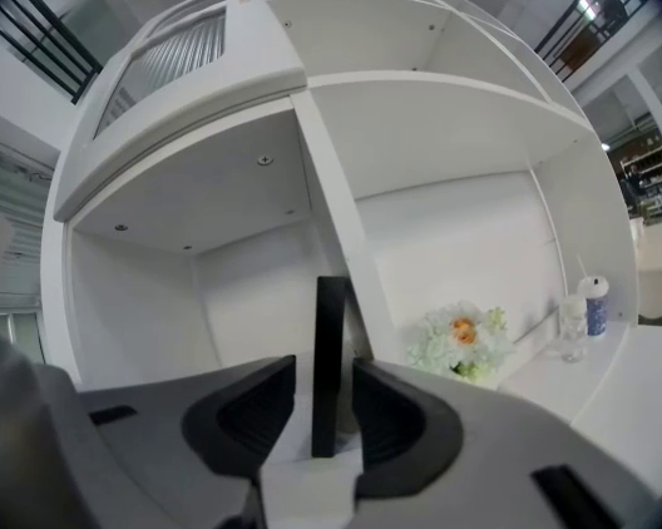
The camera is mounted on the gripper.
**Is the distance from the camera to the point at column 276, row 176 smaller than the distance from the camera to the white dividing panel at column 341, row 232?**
Nope

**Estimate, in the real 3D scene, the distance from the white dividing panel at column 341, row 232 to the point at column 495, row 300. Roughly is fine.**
45 centimeters

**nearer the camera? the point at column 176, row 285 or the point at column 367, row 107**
The point at column 367, row 107

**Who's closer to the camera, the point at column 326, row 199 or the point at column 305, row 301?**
The point at column 326, row 199

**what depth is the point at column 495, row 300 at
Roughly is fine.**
34 centimeters

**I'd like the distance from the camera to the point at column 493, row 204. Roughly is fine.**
37 centimeters

